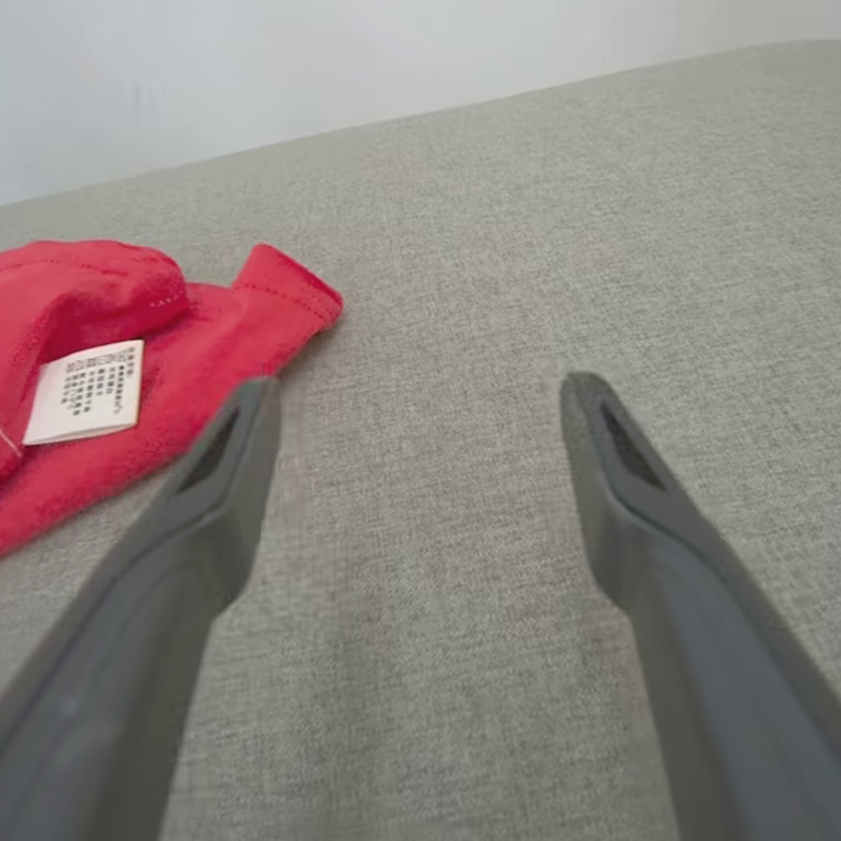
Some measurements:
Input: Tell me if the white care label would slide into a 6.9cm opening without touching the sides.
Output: Yep
